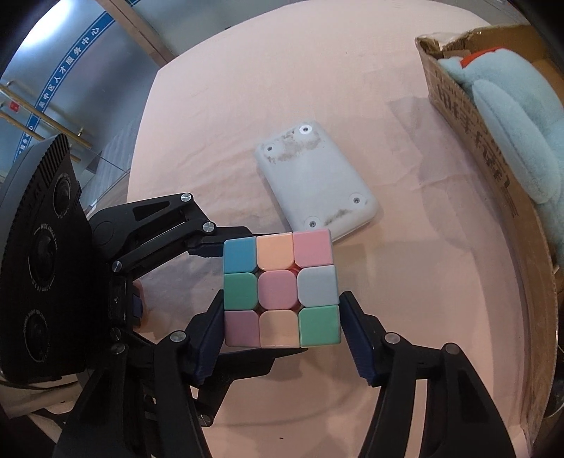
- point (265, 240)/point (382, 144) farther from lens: point (382, 144)
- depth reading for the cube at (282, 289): 10.4 cm
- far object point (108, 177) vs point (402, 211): point (108, 177)
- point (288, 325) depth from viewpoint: 9.6 cm
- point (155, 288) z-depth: 19.9 cm
